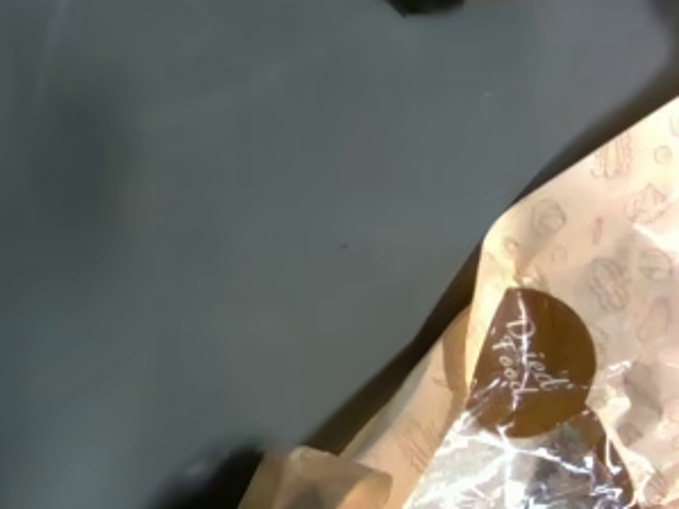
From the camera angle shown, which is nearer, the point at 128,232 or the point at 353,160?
the point at 128,232

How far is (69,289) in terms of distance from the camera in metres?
0.108

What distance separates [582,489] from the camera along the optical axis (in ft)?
0.518

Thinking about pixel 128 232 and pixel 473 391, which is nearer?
pixel 128 232

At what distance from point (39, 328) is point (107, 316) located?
10mm

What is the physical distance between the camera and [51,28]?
0.100 meters

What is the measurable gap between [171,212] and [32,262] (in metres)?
0.022

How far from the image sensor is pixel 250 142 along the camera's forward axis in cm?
12.1

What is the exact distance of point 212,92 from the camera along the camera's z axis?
116mm

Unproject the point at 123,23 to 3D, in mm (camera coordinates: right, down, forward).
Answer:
(-31, -33, 106)

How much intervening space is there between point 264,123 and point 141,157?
2.2 centimetres

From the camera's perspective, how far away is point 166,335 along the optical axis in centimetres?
11.8

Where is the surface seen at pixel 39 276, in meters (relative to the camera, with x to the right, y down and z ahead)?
(-0.044, 0.003, 0.105)

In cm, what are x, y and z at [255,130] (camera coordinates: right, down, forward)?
(-1.4, -2.0, 12.1)

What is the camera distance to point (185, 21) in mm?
111

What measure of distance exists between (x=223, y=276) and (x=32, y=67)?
43 millimetres

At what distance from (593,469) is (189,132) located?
0.111 meters

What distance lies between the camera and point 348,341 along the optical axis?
139 mm

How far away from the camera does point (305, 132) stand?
0.416 ft
